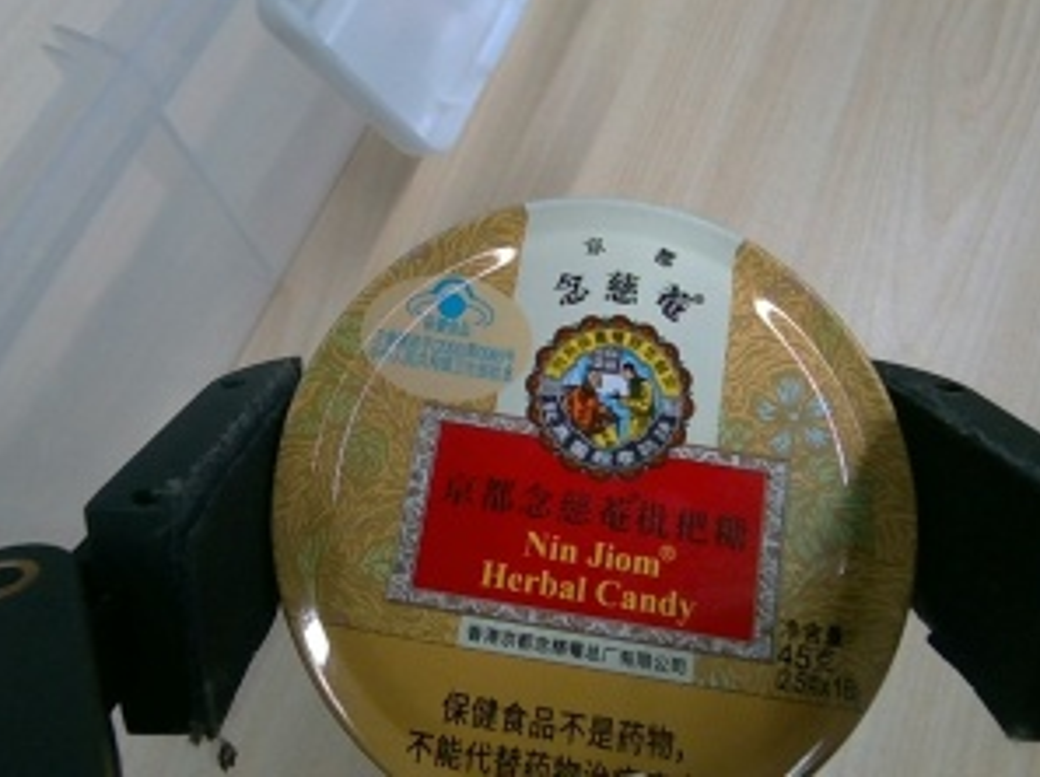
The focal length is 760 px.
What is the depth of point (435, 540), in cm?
7.7
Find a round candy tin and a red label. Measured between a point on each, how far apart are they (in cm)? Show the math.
Round candy tin: pixel (597, 488), depth ≈ 7.8 cm
Red label: pixel (628, 551), depth ≈ 7.7 cm
Offset in the image plane ≈ 0.7 cm
Depth offset = 7.8 − 7.7 = 0.1 cm
Straight-line distance = √(offset in the image plane² + depth offset²) = √(0.7² + 0.1²) = 0.7 cm
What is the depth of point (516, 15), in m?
0.178
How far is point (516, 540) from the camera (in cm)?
7.7
